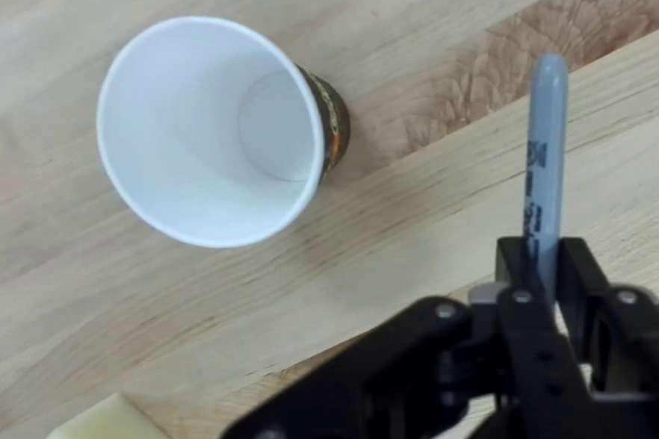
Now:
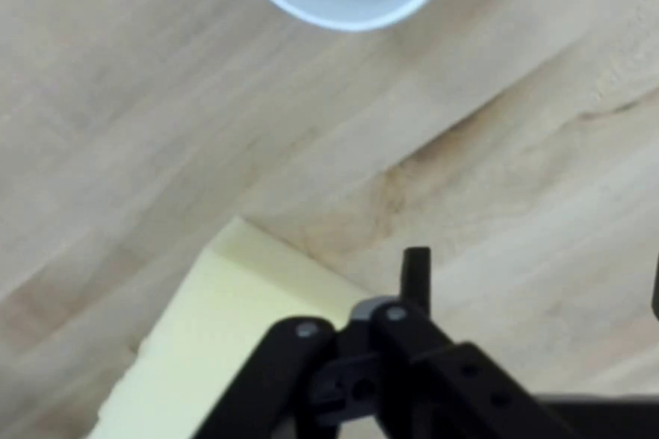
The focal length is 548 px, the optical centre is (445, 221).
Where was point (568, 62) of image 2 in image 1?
hidden
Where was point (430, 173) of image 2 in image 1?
hidden
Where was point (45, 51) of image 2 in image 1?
out of view
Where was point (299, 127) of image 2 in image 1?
[198, 313]
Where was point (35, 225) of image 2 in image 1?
out of view
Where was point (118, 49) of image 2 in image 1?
[43, 213]
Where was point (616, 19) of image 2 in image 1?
hidden
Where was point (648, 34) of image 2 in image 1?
hidden
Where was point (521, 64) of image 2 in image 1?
[427, 290]
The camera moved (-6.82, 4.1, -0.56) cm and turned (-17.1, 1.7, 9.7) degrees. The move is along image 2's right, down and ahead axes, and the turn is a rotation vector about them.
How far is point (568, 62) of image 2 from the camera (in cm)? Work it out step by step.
Match in image 1: hidden, so can't triangulate
Estimated depth ≈ 33.4 cm
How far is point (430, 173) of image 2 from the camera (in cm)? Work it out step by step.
Match in image 1: hidden, so can't triangulate
Estimated depth ≈ 36.8 cm
